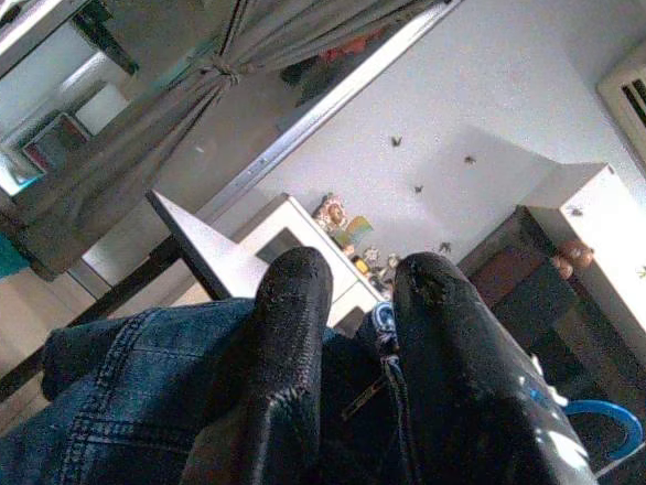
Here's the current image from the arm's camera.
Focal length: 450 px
Checking pixel (507, 349) against pixel (238, 55), the farther from the camera turns out to be pixel (238, 55).
In terms of distance to the camera, between pixel (268, 342) and pixel (223, 293) the larger belongs to pixel (223, 293).
From the lens, pixel (165, 241) is about 75.6 cm away.
